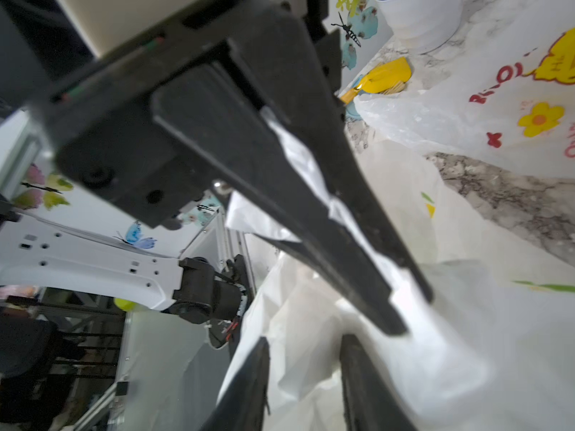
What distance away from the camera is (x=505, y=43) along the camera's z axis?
11.06 inches

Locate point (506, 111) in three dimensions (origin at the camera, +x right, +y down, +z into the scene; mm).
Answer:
(234, -103, 244)

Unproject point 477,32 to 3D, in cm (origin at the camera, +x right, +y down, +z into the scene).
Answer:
(30.4, -27.1, 36.7)

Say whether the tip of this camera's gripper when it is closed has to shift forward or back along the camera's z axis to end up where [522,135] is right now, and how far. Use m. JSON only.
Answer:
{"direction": "forward", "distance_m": 0.135}

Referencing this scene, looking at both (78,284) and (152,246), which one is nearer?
(78,284)

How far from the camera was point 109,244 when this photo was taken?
1.125 feet

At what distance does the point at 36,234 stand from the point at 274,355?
0.338 m

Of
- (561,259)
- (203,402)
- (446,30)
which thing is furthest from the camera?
(203,402)

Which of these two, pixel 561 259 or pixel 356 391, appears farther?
pixel 561 259

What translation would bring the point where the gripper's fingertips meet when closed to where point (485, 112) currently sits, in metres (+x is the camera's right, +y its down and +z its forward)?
(0.215, -0.157, 0.161)

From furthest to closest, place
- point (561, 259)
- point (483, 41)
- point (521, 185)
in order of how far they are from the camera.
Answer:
point (483, 41) → point (521, 185) → point (561, 259)

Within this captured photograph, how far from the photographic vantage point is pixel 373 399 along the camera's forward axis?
6.4cm

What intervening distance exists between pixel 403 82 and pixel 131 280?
529 millimetres

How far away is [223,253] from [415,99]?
50.4 cm

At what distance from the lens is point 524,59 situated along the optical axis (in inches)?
9.88

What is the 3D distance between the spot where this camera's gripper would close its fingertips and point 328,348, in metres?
0.012

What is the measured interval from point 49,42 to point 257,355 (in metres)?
0.149

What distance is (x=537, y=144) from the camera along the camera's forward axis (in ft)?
0.720

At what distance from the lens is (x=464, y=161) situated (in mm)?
309

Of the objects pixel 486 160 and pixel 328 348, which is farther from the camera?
pixel 486 160

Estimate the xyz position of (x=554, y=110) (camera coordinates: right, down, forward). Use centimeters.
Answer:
(25.5, -9.3, 21.6)

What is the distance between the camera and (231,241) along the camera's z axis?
24.04 inches

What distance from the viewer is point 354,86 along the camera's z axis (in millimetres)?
494

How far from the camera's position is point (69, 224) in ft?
1.956

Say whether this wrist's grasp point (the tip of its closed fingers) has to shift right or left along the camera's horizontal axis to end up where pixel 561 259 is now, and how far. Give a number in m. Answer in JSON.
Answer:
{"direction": "right", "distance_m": 0.256}

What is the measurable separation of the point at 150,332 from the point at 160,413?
0.725ft

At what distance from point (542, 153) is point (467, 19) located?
31.1 centimetres
